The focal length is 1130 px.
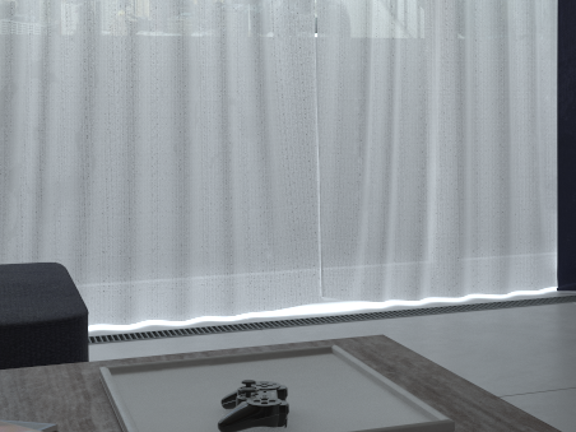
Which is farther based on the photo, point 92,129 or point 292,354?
point 92,129

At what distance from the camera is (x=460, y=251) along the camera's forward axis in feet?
12.8

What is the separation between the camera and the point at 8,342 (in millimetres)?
2150

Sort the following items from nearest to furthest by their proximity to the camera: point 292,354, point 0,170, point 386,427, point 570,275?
point 386,427
point 292,354
point 0,170
point 570,275

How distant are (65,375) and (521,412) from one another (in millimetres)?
584

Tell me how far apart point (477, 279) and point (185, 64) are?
4.18 ft

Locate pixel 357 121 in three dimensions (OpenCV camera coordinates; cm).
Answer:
(23, -31, 375)

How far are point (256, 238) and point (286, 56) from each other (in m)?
0.60

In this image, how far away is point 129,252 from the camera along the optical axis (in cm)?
361

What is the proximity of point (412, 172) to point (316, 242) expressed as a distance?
0.41 metres

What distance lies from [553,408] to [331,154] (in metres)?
1.52

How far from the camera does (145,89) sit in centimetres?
362

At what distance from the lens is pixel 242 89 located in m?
3.70

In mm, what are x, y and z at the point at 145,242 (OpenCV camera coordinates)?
(-442, 80, 3664)

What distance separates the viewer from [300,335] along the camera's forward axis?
3418 millimetres

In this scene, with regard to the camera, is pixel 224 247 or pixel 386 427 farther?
pixel 224 247

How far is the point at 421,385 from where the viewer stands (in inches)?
52.1

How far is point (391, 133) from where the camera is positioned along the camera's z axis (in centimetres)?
380

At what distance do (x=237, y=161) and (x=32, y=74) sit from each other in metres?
0.69

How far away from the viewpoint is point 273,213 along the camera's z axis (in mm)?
3715

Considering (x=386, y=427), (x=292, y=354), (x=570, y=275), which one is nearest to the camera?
(x=386, y=427)

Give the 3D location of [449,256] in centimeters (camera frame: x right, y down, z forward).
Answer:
(56, 14, 390)

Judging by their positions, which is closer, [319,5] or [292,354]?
[292,354]
